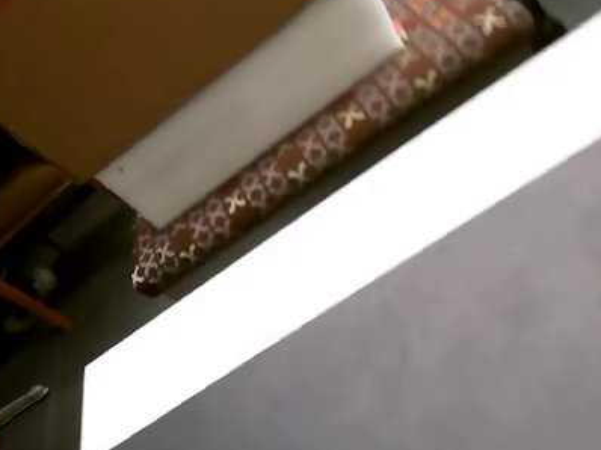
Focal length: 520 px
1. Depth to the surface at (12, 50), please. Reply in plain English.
It's 546 millimetres away.
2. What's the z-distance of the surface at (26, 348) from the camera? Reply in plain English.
Roughly 1899 millimetres.
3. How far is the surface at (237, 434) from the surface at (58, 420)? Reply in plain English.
1515 millimetres or so.
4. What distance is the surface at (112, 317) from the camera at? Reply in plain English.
The depth is 1705 millimetres.
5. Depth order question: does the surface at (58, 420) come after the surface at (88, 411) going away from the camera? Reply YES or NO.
YES
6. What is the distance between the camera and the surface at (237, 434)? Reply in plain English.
268 millimetres from the camera.
